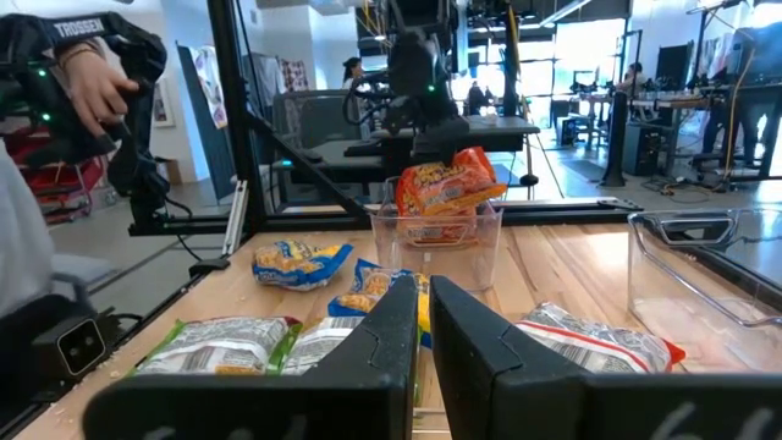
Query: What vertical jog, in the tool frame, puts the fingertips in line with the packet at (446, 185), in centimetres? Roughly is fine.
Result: 7 down
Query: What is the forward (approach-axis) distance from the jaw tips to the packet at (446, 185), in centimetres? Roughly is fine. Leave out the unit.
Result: 39
